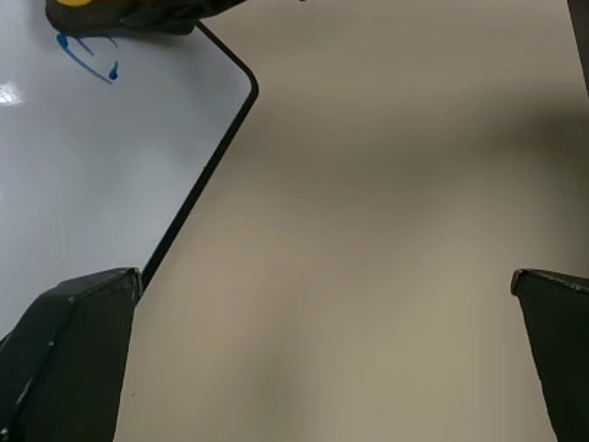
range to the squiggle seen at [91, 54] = 237 mm
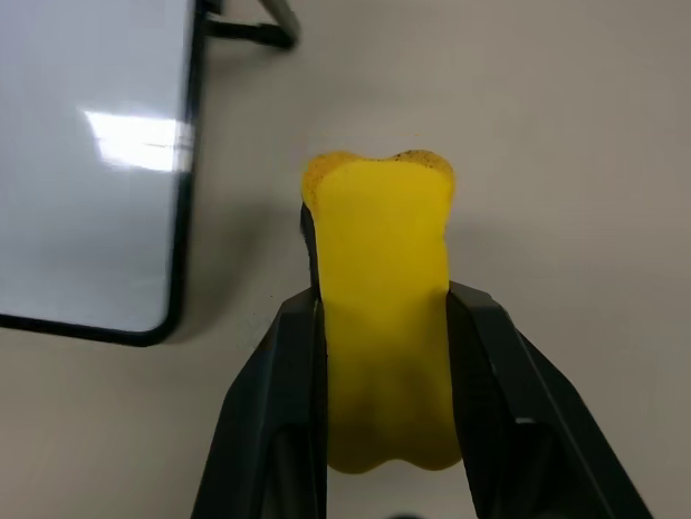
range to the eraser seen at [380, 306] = 90 mm
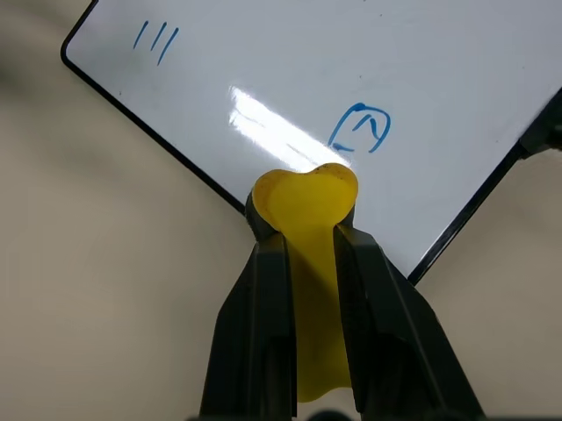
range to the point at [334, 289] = 94 mm
